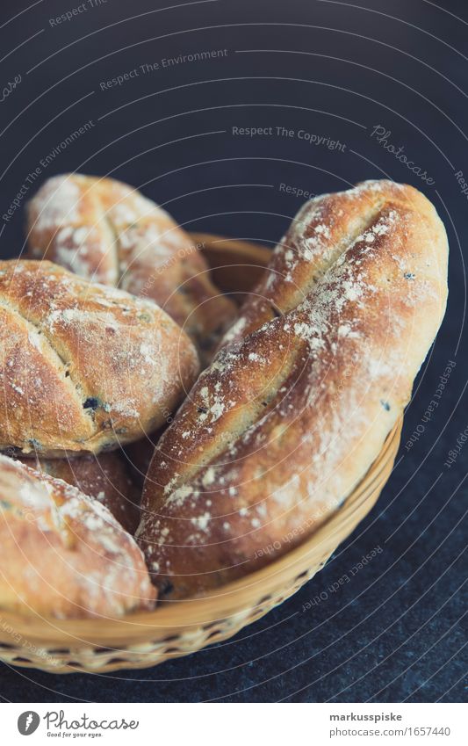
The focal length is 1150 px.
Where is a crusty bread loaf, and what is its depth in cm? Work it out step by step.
Location: (298, 388)
Edges: (165, 596), (421, 195)
Apparent span = sqrt((421 - 165)^2 + (596 - 195)^2) = 476 px
Real span ≈ 17.0 cm
Depth = focal length * real span / apparent span = 1150 * 17.0 / 476 = 41.1 cm
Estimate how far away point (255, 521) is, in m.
0.40
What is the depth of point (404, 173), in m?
0.59
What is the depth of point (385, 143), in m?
0.61
